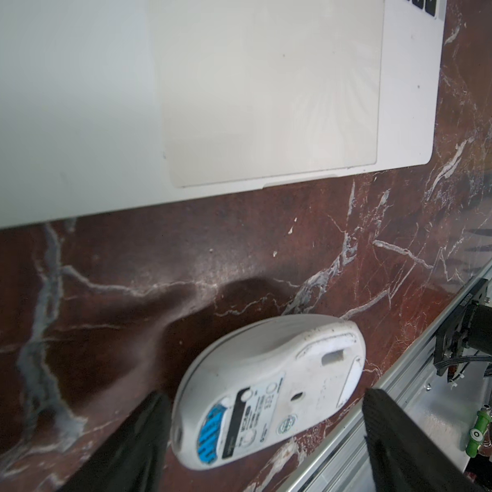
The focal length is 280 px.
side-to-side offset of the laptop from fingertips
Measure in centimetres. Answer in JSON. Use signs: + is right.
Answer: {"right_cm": -5.8}
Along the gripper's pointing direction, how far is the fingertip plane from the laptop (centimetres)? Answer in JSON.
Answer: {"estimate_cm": 1.9}
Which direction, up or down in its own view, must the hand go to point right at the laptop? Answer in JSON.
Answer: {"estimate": "up"}
